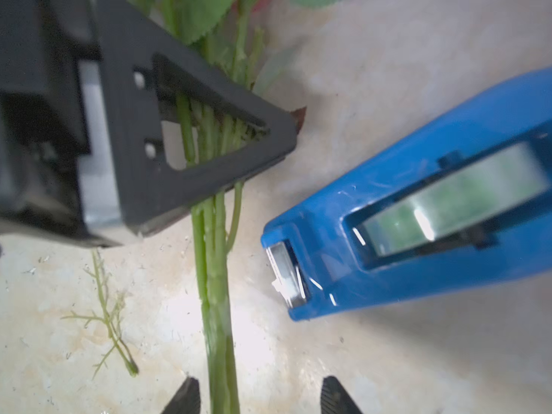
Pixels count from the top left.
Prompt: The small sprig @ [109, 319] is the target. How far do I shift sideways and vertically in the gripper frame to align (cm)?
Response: It's 11.9cm left and 5.5cm down in the gripper's frame.

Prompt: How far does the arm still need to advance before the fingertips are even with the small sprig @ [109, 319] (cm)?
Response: Close to 8.4cm.

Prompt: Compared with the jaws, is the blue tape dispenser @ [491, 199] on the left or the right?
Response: Right!

